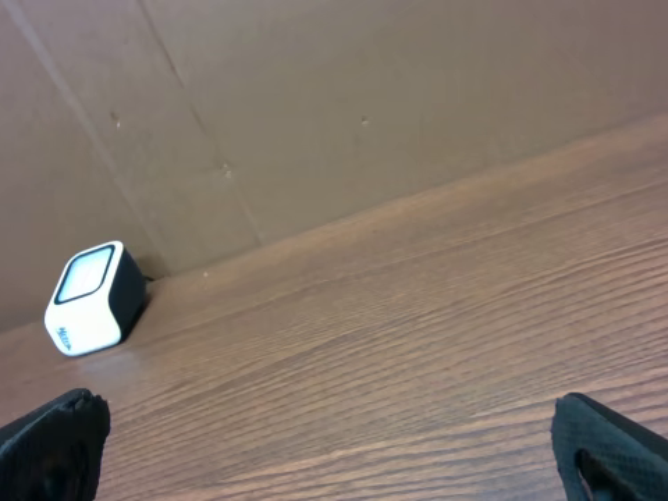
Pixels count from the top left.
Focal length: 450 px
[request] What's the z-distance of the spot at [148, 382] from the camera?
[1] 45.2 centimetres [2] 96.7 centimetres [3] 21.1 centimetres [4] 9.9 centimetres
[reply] 1
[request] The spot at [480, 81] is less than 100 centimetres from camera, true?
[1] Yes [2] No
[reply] 1
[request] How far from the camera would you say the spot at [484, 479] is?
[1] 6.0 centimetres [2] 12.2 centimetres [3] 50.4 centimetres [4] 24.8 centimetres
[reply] 4
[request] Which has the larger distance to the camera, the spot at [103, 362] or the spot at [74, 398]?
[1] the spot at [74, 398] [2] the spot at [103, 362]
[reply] 2
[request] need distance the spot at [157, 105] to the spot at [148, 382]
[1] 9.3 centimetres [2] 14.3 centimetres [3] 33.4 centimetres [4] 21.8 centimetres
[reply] 3
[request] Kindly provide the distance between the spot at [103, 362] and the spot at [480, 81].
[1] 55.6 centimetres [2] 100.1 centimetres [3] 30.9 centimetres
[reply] 1
